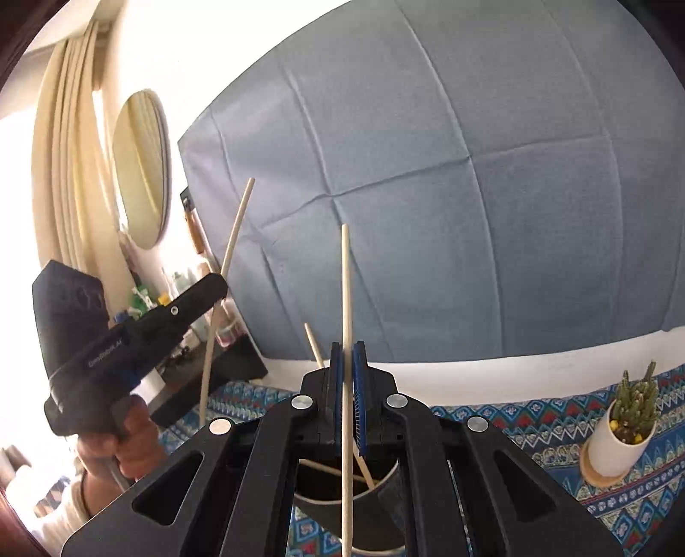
Pixel (287,445) and pixel (400,144): which is further from the camera? Answer: pixel (400,144)
What's the length of the vector from pixel (146,398) to pixel (325,508) (millimetres)? Number only. Answer: 593
Measured from the camera, is pixel (460,118) farther than pixel (238,119)? Answer yes or no. Answer: no
Give me the depth of pixel (146,398). In millimetres, please. Number only. Answer: 461
Let me know the depth of pixel (461,316). In millimetres, please. Number only. Answer: 362
For this image, determine the depth of pixel (325,508). In millimetres, please. Number only. Answer: 113
